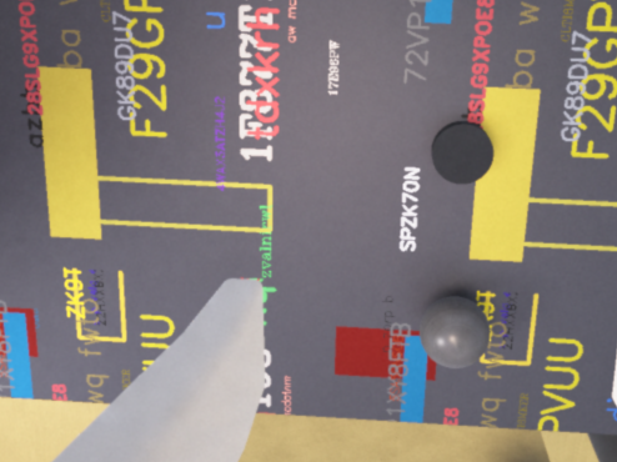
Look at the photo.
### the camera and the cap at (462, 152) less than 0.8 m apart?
Yes.

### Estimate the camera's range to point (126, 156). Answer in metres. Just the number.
0.457

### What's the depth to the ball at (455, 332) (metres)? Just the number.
0.425

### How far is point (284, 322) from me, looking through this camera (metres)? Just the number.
0.481

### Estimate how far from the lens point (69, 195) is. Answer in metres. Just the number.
0.470

